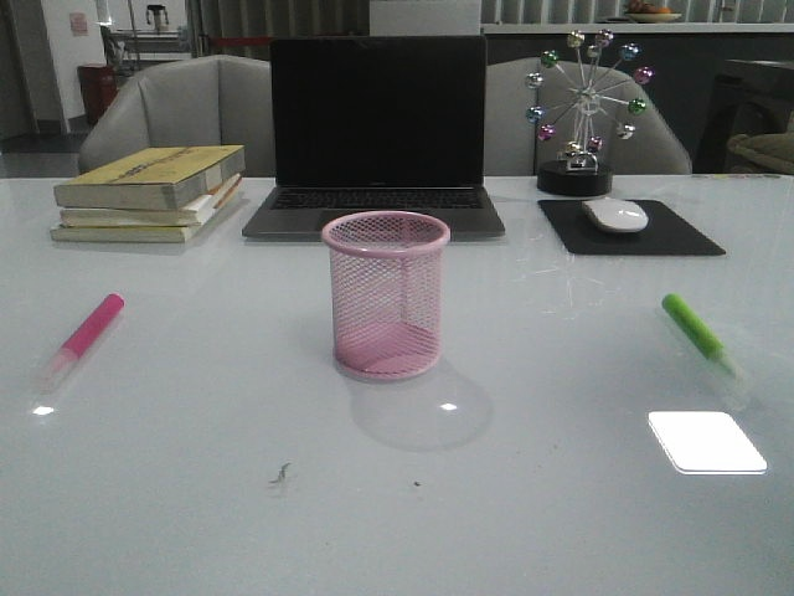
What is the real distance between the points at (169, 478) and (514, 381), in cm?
23.4
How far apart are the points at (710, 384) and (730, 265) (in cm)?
25.5
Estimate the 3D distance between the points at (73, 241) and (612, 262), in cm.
59.8
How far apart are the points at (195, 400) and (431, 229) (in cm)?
20.5
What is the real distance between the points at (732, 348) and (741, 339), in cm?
1.9
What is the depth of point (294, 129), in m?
0.870
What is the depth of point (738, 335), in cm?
49.2
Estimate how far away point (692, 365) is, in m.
0.451
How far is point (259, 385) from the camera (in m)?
0.433
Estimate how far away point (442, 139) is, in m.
0.867
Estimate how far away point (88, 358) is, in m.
0.464
